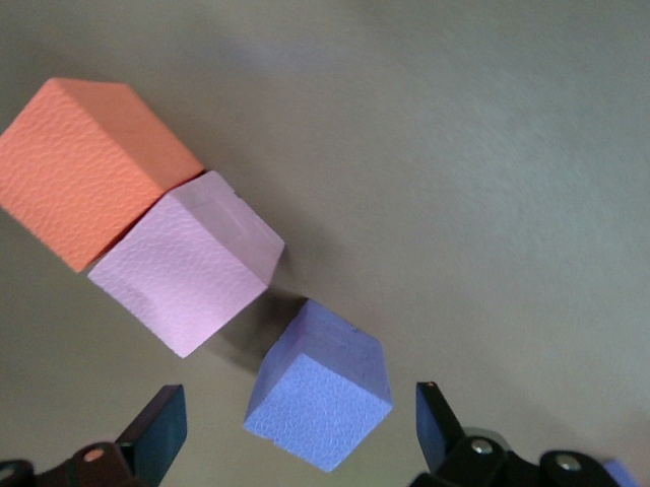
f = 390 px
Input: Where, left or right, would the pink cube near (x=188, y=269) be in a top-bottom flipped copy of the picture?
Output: left
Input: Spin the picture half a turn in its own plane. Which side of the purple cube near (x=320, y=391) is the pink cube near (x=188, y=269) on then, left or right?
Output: right
